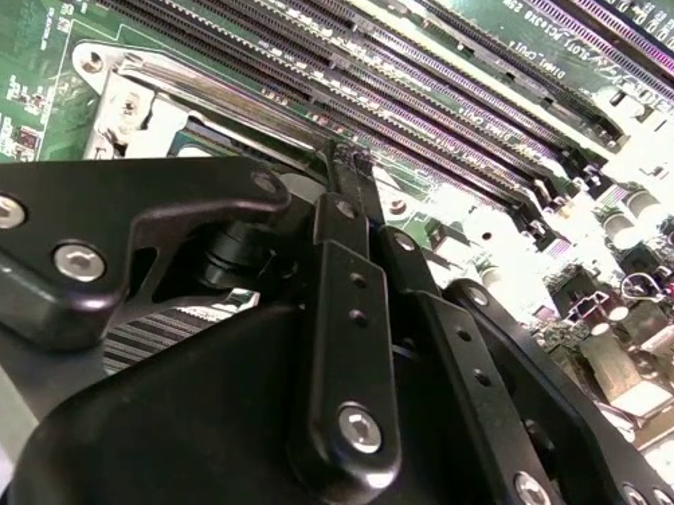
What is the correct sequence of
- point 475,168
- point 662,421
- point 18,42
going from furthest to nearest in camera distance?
1. point 662,421
2. point 475,168
3. point 18,42

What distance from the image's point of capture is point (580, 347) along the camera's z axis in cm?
20.7

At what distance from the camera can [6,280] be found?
0.220ft

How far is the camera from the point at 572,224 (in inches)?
6.04

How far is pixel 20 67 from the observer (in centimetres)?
13.2

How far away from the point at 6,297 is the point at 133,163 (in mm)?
39

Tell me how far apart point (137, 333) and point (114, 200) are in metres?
0.121

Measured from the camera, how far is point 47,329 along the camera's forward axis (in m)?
0.069

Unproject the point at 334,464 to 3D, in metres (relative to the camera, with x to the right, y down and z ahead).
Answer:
(0.000, 0.026, 0.064)

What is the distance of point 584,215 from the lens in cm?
15.3

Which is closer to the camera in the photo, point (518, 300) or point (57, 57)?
point (57, 57)

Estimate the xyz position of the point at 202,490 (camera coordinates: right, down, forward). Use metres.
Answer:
(-0.015, 0.027, 0.058)

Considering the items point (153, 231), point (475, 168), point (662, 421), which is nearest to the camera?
point (153, 231)

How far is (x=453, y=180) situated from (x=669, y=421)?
11.6 cm

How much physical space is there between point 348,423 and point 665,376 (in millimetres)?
166

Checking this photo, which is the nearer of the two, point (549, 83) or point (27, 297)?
point (27, 297)

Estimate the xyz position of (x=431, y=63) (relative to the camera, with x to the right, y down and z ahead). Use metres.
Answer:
(0.024, -0.047, 0.137)

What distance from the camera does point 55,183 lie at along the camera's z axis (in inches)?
3.27

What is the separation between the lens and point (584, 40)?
0.444ft

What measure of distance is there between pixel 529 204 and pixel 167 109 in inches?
4.14

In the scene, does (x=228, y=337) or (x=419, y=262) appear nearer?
(x=228, y=337)

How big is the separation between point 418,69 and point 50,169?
92 mm

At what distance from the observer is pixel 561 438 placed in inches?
4.04
